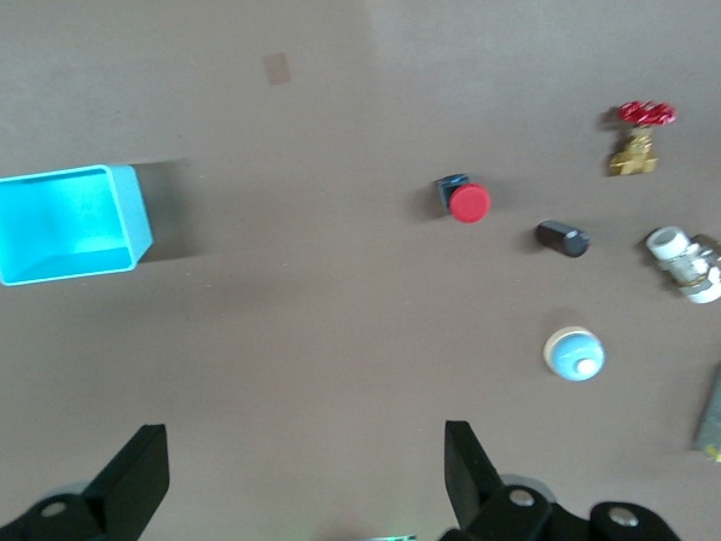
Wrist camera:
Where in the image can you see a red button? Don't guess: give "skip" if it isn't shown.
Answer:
<467, 203>
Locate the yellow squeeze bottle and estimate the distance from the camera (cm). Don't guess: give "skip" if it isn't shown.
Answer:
skip
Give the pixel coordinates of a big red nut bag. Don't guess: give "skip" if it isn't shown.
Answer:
skip
